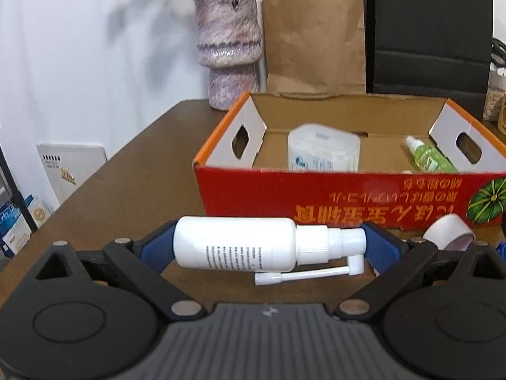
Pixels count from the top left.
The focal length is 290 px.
**Would moving the green bottle at (x=428, y=159) leftward in the camera view bring it horizontally closer to the vase at (x=229, y=48)?
(1) yes (2) no**
(1)

**If you kept only the pixel columns with index above width / 2, would the green bottle at (x=428, y=159) still be visible?
(1) no (2) yes**
(2)

